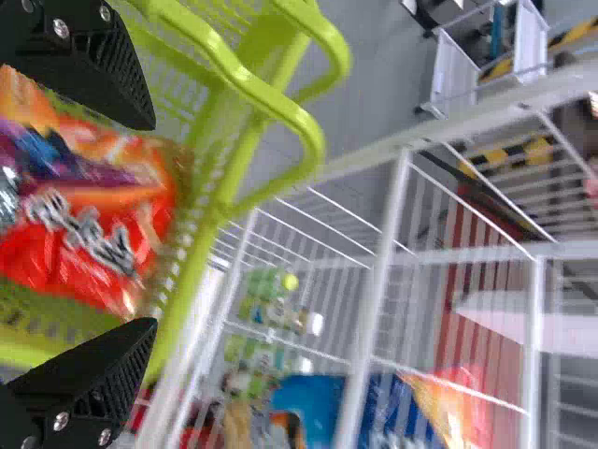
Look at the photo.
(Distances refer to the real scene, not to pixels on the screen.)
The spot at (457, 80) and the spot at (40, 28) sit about 242 cm from each other.
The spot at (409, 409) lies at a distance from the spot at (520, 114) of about 26 cm.
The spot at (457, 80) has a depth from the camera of 216 cm.
